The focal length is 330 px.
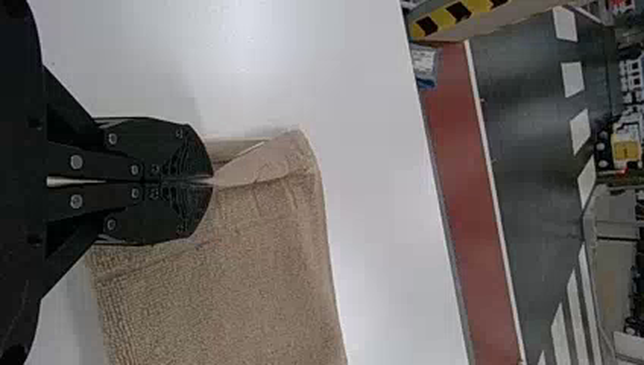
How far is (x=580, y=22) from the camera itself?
6931 mm

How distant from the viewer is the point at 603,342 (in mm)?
5488

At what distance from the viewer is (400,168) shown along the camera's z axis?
15.42 inches

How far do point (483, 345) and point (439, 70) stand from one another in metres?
2.036

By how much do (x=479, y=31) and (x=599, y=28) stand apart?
32.756 ft

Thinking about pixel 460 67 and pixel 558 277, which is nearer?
pixel 460 67

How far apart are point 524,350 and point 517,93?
257.2 cm

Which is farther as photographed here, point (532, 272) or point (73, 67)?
point (532, 272)

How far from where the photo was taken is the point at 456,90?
2435 millimetres

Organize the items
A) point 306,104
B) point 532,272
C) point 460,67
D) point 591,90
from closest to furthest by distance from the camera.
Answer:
point 306,104, point 460,67, point 532,272, point 591,90

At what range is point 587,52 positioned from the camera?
7.275 m

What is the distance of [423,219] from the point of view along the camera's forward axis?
41.8cm

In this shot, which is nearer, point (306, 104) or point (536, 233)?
point (306, 104)

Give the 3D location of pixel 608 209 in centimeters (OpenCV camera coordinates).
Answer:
(582.2, 57.0, 662.4)

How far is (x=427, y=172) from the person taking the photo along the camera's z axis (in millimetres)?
430

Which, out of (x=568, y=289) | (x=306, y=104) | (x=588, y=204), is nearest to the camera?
(x=306, y=104)

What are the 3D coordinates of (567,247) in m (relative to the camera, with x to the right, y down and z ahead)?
(3.446, 0.928, 4.578)

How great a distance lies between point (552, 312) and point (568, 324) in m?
0.791

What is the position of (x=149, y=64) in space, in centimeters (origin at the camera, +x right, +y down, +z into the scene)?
(-11.1, -7.5, 21.1)

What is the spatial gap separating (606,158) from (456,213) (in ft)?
22.483

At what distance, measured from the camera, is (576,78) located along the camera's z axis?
6.016 metres

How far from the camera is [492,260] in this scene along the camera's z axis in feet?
8.810

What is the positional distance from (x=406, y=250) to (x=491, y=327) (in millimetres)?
2718
